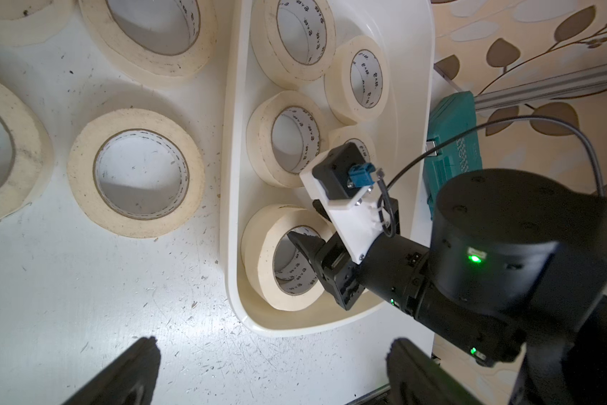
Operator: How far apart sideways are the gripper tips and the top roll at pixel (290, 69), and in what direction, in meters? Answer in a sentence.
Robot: For the fingers to line up with the top roll at pixel (290, 69), the hand should shift 0.021 m to the right.
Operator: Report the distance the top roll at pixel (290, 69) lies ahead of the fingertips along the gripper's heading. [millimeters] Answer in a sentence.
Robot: To be level with the top roll at pixel (290, 69), the gripper must still advance 279 mm.
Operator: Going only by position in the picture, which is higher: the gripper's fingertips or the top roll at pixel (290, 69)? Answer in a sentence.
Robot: The top roll at pixel (290, 69) is higher in the picture.
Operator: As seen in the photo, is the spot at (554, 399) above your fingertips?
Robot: No.
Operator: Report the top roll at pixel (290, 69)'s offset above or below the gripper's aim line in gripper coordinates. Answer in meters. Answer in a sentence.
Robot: The gripper's vertical error to the top roll at pixel (290, 69), expressed in its own frame, is 0.104 m up.
